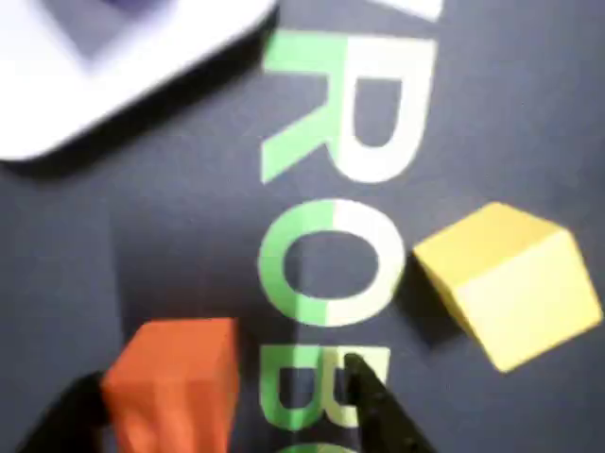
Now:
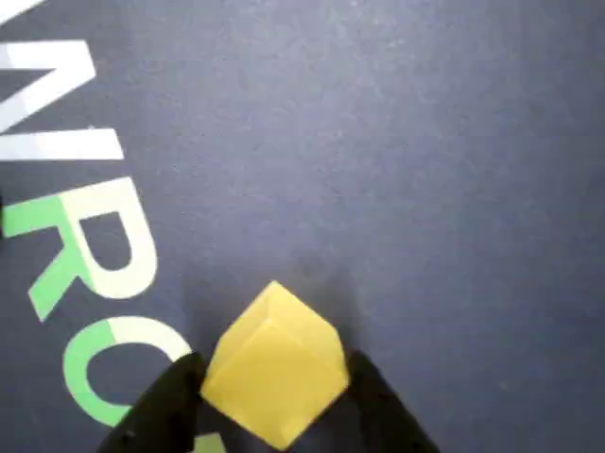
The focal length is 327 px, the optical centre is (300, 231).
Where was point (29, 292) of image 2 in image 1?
[264, 143]
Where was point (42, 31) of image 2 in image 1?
out of view
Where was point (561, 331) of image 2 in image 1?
out of view
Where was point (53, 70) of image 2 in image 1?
out of view
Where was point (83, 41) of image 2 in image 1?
out of view
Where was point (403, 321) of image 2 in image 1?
hidden
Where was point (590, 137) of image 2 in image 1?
out of view
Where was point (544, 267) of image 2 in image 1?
out of view
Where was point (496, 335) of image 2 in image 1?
out of view
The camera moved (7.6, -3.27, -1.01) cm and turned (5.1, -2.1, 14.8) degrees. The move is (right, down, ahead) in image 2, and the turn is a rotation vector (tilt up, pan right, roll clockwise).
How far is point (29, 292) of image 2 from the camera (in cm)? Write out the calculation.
Match in image 1: (264, 143)
Lens distortion: small
Corrected for the turn = (264, 143) rotated by (-5.1, 2.1, -14.8) degrees = (259, 184)
Disparity in x = 259 − 29 = 230 px
Pixels from centre = 259 − 300 = -41 px
Depth = (focal length × move right − pixels from centre × move ahead) / disparity = (327 × 7.6 − (-41) × (-1.01)) / 230 = (2485.2 − 41.41) / 230 = 2443.79 / 230 = 10.6 cm
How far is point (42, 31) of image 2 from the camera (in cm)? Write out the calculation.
Match in image 1: out of view, so can't triangulate
Depth by eye ≈ 9.0 cm
